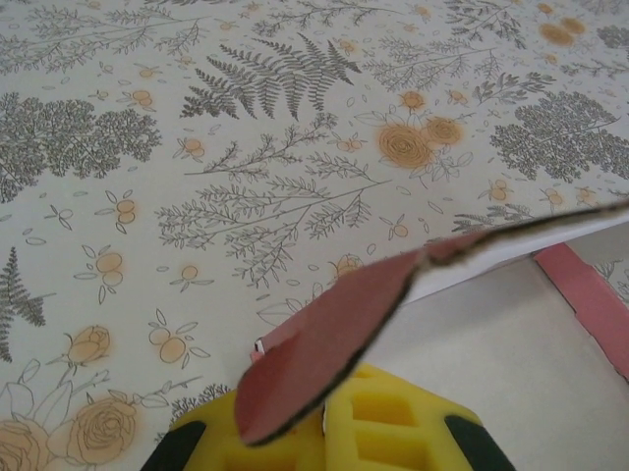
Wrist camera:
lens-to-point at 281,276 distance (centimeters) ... 21.9
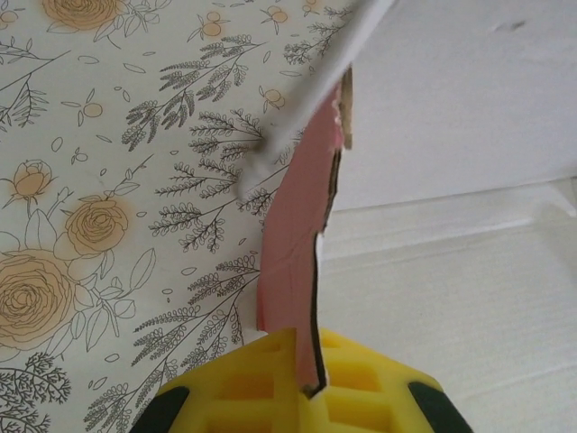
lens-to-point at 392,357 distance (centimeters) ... 17.2
